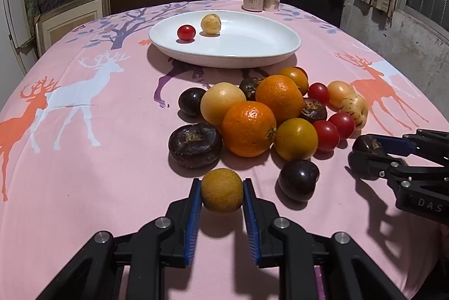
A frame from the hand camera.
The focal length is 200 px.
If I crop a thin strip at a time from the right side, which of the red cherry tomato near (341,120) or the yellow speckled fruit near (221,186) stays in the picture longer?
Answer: the yellow speckled fruit
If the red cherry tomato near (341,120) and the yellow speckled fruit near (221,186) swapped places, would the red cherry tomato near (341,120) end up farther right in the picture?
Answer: no
